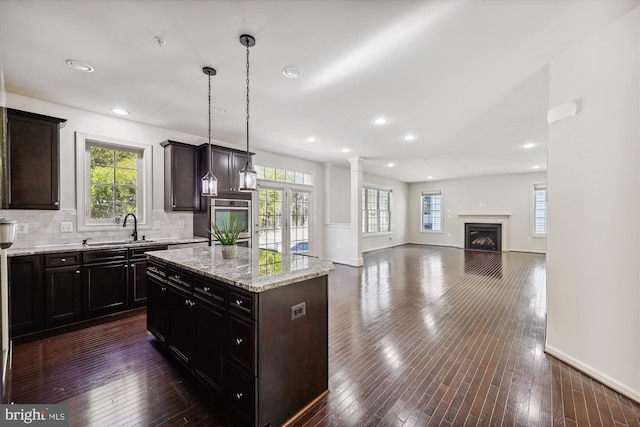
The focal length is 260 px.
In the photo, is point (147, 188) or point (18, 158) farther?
point (147, 188)

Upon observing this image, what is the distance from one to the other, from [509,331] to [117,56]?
4.89 m

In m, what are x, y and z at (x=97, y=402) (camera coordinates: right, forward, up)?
(-1.59, 1.89, -1.35)

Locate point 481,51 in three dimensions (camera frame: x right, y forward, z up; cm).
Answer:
(139, 229, 140)

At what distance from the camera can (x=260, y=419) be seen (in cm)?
154

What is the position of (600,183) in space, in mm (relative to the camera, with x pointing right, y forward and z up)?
(2233, 2109, 239)

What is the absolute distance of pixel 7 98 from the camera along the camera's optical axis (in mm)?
3150

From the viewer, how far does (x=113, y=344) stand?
107 inches

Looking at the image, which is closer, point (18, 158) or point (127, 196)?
point (18, 158)

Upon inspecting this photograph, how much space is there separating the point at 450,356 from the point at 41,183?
4953mm

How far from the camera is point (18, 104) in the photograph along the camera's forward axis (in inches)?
127

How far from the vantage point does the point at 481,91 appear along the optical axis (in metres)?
3.05

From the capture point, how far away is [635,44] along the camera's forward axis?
191 centimetres

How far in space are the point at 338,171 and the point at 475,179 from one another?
18.4 feet

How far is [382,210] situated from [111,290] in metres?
8.50

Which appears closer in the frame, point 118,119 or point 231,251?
point 231,251

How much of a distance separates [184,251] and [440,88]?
335cm

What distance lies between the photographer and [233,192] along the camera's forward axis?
4.73m

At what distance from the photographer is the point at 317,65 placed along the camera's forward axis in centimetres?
252

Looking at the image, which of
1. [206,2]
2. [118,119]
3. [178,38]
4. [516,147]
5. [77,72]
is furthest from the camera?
[516,147]

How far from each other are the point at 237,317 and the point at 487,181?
1057 cm

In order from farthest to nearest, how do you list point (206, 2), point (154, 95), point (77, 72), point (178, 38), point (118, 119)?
point (118, 119)
point (154, 95)
point (77, 72)
point (178, 38)
point (206, 2)

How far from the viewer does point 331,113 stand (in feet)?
12.3
